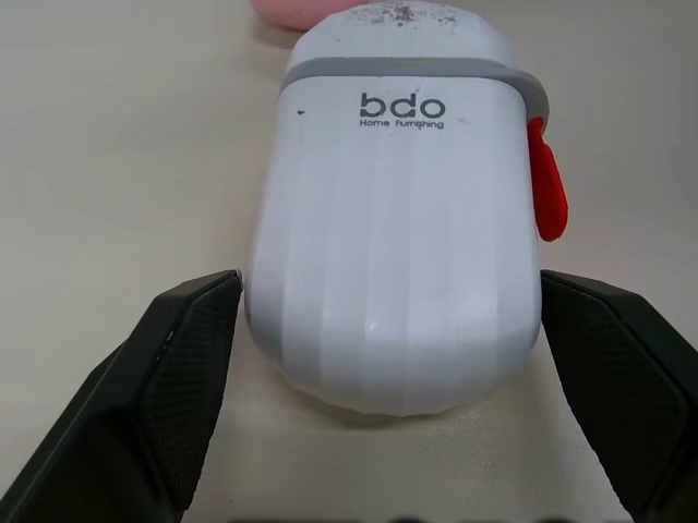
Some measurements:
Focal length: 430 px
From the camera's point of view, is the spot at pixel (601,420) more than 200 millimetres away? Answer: no
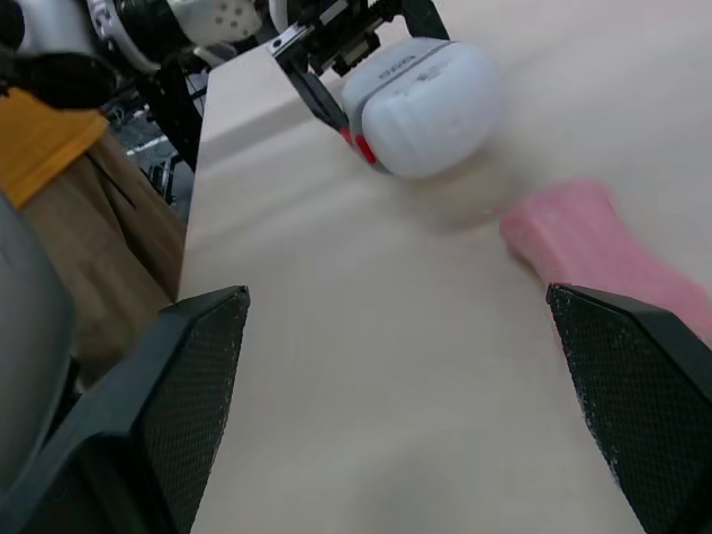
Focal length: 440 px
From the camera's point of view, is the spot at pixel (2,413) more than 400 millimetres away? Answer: no
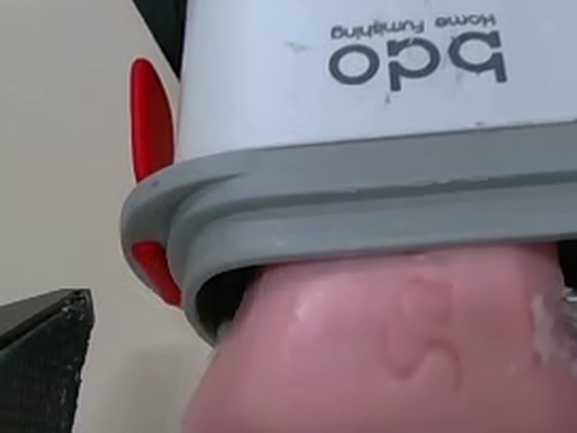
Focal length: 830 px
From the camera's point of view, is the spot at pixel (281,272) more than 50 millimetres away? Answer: yes
